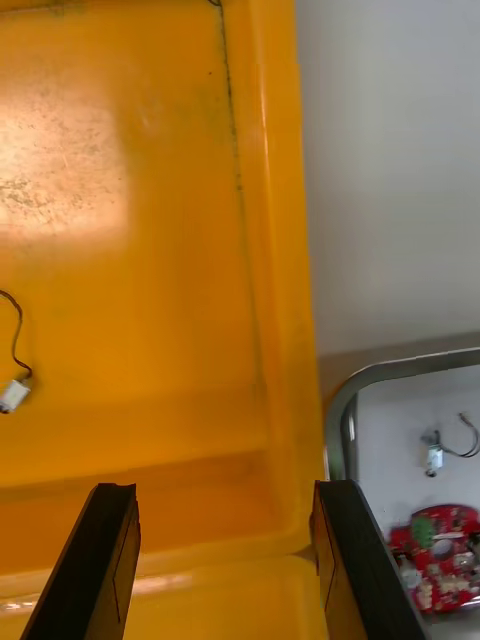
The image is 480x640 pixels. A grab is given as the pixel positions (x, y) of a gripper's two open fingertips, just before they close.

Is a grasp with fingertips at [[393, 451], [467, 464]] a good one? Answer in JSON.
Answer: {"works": false, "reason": "slips"}

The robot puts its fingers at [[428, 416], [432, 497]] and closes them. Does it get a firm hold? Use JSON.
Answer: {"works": true}

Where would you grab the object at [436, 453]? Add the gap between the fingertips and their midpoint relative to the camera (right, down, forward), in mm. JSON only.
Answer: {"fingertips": [[426, 423], [435, 490]], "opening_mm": 60, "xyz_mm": [143, 105, 278]}

